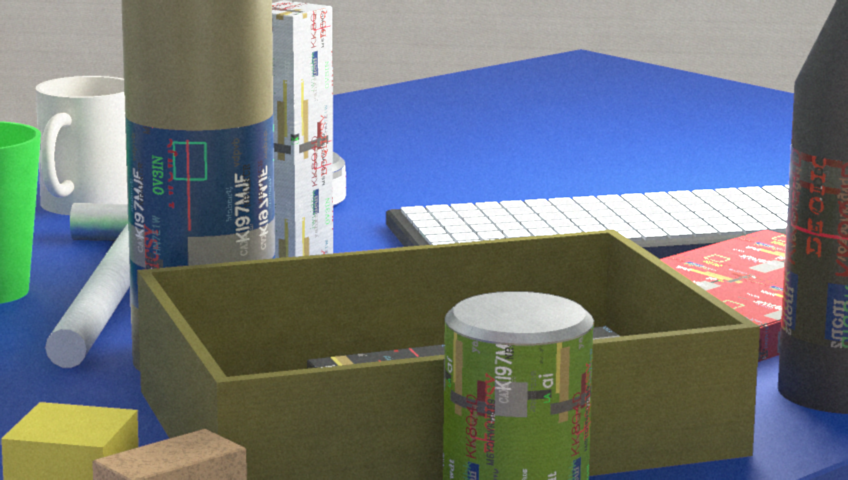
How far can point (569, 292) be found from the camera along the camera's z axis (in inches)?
54.16

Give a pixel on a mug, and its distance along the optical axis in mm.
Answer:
(81, 142), 1661 mm

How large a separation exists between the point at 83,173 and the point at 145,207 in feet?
1.23

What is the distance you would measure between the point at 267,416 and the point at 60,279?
440 mm

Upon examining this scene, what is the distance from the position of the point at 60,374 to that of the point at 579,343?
38.9 cm

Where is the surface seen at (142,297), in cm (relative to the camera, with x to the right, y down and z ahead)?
(-16.2, 3.3, 128.1)

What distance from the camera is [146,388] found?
1.29m

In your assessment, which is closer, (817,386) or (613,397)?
(613,397)

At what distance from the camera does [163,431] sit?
4.097 feet

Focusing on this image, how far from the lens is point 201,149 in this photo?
1285 mm

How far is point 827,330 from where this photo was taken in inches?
50.14

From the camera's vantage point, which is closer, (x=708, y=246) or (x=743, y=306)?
(x=743, y=306)

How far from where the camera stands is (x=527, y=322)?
3.580ft

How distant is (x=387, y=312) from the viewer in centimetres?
134.0

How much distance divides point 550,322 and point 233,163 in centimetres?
28.0

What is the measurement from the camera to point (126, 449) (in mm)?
1119

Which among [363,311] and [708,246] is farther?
[708,246]

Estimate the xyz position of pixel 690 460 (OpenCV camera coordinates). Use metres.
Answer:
(0.145, 0.120, 1.208)
